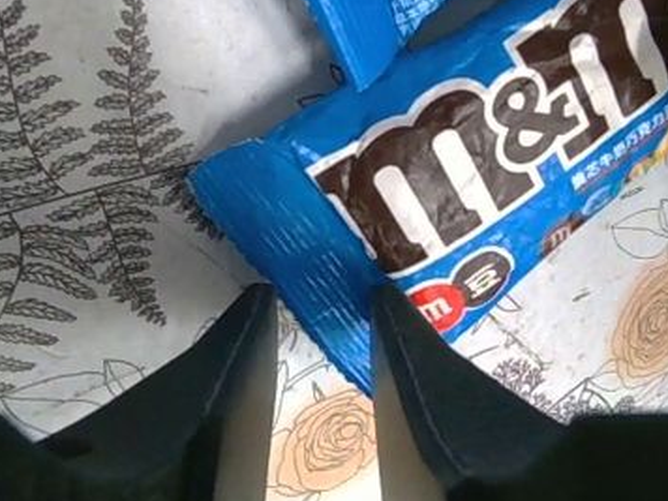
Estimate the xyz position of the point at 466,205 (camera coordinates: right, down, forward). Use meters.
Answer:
(0.023, -0.008, 0.140)

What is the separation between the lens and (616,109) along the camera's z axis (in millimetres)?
143

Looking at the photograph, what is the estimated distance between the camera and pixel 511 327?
0.637 ft

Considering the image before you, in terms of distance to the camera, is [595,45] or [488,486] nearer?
[488,486]

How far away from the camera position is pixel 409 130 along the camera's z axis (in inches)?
5.18

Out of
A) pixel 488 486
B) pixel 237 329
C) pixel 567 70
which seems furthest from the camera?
pixel 567 70

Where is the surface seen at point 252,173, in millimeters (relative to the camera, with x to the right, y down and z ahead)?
(-13, -13, 130)

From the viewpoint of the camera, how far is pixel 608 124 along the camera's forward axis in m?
0.144

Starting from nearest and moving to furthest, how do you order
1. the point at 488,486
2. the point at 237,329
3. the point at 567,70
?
the point at 488,486
the point at 237,329
the point at 567,70

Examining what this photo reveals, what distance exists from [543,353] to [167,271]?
4.21 inches

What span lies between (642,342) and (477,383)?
150 mm

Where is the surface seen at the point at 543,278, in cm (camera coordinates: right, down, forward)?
(5.0, 0.6, 19.3)

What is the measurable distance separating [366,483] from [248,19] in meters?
0.113

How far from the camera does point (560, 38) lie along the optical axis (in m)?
0.133

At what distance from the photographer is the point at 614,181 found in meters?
0.153

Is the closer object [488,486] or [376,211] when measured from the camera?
[488,486]

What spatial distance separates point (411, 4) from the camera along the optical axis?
5.04 inches

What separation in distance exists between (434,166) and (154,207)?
0.047 m

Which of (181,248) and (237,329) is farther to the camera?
(181,248)

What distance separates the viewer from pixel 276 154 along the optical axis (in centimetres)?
12.9

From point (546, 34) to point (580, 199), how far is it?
0.034m

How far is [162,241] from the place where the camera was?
0.137 meters

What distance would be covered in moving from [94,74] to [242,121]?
2.6 cm
